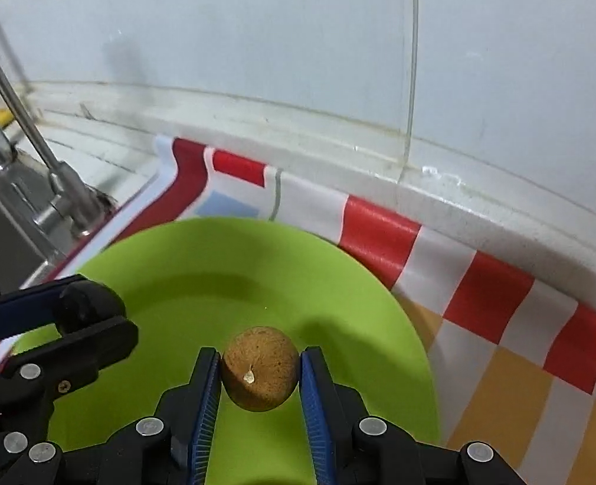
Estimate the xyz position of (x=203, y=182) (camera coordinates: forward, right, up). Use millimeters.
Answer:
(243, -64, 42)

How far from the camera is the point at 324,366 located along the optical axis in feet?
0.343

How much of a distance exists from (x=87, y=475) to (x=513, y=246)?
182mm

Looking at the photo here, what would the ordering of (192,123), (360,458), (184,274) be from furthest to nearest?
(192,123), (184,274), (360,458)

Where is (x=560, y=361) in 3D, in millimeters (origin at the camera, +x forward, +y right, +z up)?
(143, 136, -57)

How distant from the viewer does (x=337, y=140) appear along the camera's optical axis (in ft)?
0.617

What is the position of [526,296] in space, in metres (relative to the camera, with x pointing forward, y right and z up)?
(0.153, 0.113, -0.025)

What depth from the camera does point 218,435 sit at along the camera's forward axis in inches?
5.42

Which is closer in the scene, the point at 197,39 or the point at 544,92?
the point at 544,92

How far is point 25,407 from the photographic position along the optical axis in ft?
0.242

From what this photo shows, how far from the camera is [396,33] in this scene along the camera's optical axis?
0.424ft

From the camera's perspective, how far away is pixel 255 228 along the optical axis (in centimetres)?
19.0

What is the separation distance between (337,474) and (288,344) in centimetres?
5.3

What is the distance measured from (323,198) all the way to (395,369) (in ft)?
0.325

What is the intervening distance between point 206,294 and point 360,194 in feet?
0.314

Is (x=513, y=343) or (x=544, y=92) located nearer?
(x=544, y=92)

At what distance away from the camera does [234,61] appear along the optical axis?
0.615 ft

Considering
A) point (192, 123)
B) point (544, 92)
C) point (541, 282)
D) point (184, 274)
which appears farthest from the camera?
point (192, 123)

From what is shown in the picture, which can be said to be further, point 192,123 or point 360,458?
point 192,123

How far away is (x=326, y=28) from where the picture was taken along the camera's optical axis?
14.4cm

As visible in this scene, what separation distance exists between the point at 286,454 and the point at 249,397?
0.159ft

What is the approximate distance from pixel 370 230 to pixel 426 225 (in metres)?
0.030

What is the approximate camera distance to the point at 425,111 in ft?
0.494
